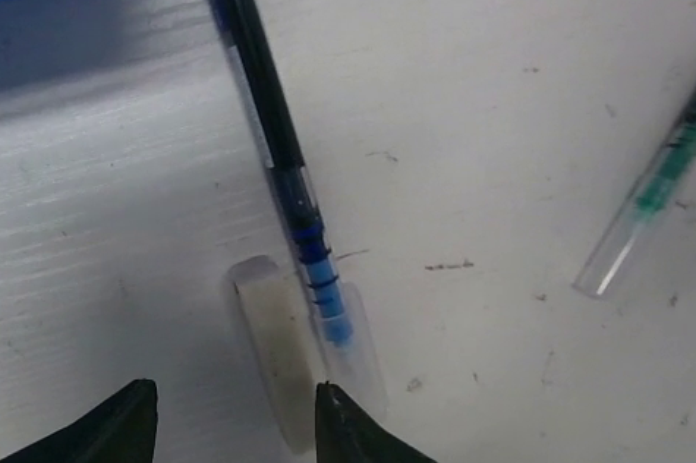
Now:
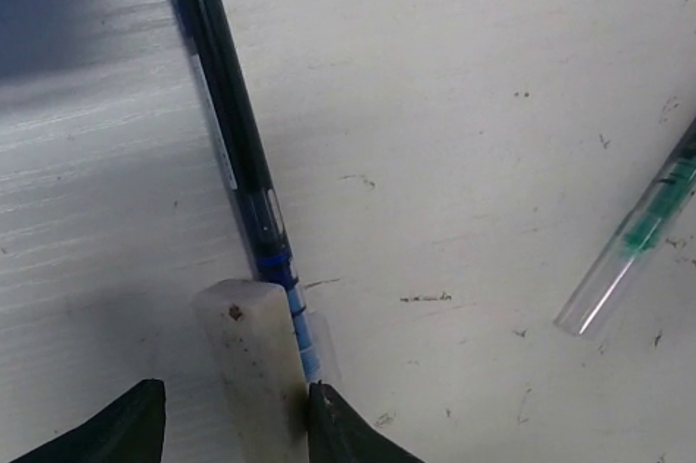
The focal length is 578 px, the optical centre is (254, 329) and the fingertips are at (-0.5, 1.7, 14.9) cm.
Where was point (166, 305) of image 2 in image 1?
[210, 279]
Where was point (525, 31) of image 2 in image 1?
[530, 11]
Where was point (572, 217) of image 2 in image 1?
[584, 184]
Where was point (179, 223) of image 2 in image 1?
[220, 202]
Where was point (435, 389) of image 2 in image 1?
[462, 353]
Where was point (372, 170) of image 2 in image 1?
[395, 147]
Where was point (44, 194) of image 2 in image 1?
[99, 180]
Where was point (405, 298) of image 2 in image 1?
[429, 266]
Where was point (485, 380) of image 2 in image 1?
[509, 344]
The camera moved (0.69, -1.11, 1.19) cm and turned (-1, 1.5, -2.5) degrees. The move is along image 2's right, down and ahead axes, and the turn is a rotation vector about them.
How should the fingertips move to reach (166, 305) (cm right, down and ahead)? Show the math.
In image 1: (210, 279)
Lens distortion: small
Without the rotation = (210, 279) rotated by (1, -1.5, 2.5) degrees = (197, 266)
Disparity in y = 266 - 305 = -39 px
Pixels from centre = 266 - 329 = -63 px
Depth = (focal length * move down - pixels from centre * move ahead) / disparity = (578 * (-1.11) - (-63) * 1.19) / (-39) = (-641.58 - (-74.97)) / (-39) = -566.61 / (-39) = 14.5 cm
Right of the camera = (x - centre x) * depth / focal length = (166 - 254) * 14.5 / 578 = -2.2 cm
Down from the camera = (y - centre y) * depth / focal length = (305 - 329) * 14.5 / 578 = -0.6 cm
From the fingertips = (right, down, depth) - fingertips = (-2.2, -0.6, 14.5) - (-0.5, 1.7, 14.9) = (-1.7, -2.3, -0.4) cm
If I closed now, would that point be between the fingertips? maybe
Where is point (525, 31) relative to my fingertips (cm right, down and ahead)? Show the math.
In image 1: (530, 11)
Lens distortion: too large to triangulate
Estimated depth ~ 14.2 cm
Right of the camera ~ 6.8 cm
Down from the camera ~ -7.4 cm
From the fingertips = (right, down, depth) - fingertips = (6.8, -7.4, 14.2) - (-0.5, 1.7, 14.9) = (7.3, -9.1, -0.7) cm
If I closed now, would that point be between the fingertips? no
